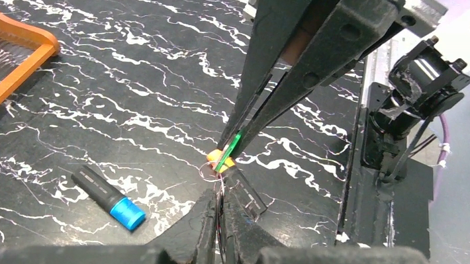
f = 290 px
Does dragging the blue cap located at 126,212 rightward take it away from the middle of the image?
No.
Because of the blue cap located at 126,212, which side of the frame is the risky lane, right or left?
Left.
